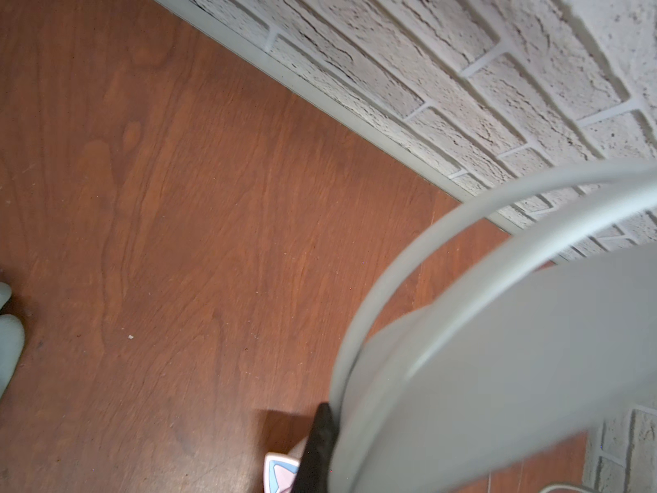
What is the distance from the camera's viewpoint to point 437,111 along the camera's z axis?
34.3cm

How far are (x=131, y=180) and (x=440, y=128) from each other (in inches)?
14.11

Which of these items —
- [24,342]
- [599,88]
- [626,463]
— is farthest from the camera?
[626,463]

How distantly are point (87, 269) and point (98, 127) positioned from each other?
0.118m

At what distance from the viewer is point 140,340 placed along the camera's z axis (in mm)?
261

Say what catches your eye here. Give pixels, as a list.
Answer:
- band (507,362)

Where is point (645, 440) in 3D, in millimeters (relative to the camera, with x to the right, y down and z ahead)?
(683, 389, 552)

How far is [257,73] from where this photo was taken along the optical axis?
1.043 feet

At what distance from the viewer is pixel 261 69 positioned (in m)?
0.323

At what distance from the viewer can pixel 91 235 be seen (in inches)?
9.89

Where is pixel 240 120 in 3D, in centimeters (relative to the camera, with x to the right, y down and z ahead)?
(-9.5, -12.7, 30.8)

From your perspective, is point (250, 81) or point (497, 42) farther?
point (250, 81)

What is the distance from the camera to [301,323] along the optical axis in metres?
0.325

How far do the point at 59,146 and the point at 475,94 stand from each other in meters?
0.402

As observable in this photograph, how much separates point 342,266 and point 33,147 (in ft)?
0.983

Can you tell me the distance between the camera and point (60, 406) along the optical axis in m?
0.237

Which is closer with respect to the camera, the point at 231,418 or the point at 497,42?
the point at 497,42

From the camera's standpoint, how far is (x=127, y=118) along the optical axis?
267 mm
